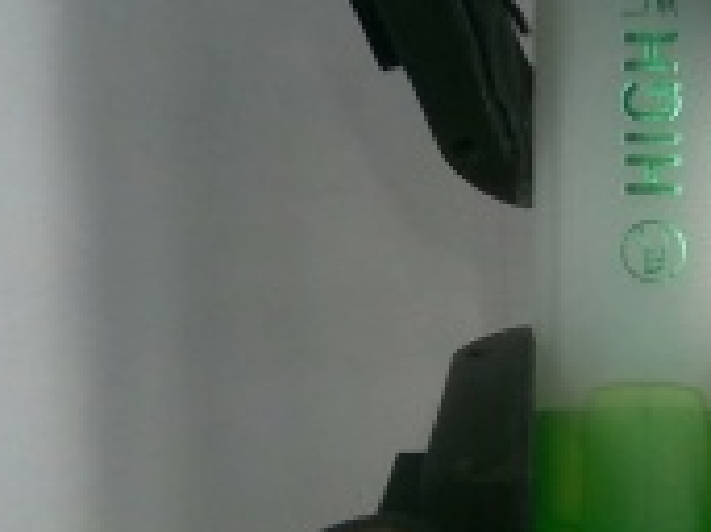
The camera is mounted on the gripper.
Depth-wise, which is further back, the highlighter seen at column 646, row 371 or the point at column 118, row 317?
point at column 118, row 317
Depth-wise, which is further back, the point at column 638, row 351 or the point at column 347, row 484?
point at column 347, row 484
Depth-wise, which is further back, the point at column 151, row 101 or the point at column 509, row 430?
point at column 151, row 101
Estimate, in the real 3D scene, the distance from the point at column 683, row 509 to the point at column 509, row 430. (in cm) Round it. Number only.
2
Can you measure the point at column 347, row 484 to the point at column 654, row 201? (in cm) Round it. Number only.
7
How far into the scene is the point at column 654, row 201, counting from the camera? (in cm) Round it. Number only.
8
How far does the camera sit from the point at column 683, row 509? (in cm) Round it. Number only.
8
